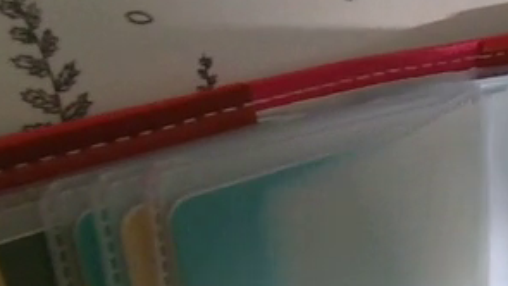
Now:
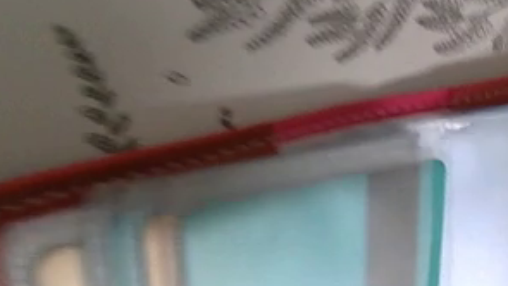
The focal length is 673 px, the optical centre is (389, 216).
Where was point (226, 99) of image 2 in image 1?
[204, 46]
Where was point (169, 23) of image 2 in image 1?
out of view
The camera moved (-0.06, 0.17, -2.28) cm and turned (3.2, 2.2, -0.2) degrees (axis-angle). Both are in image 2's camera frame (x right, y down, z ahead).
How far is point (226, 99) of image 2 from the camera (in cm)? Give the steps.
In image 1: (204, 46)
Lens distortion: small
Corrected for the turn = (204, 46) rotated by (-3.2, -2.2, 0.2) degrees = (179, 83)
Parallax in x = 179 − 226 = -47 px
Pixels from centre = 179 − 389 = -210 px
Depth = (focal length × move right − pixels from centre × move ahead) / parallax = (673 × (-0.06) − (-210) × (-2.28)) / (-47) = (-40.38 − 478.8) / (-47) = -519.18 / (-47) = 11.0 cm
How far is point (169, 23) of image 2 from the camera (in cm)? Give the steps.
In image 1: out of view, so can't triangulate
Estimated depth ≈ 10.2 cm
